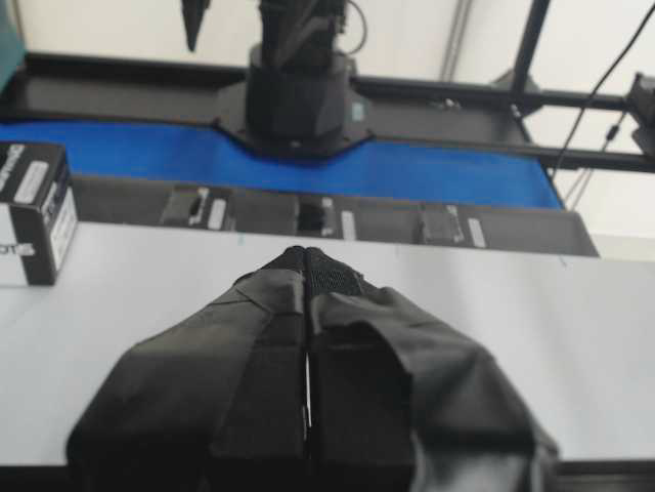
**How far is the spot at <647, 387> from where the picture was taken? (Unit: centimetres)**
34.0 centimeters

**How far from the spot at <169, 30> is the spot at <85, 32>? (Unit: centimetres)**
20.4 centimeters

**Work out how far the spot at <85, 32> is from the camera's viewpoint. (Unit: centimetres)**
156.5 centimeters

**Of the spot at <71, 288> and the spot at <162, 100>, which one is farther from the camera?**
The spot at <162, 100>

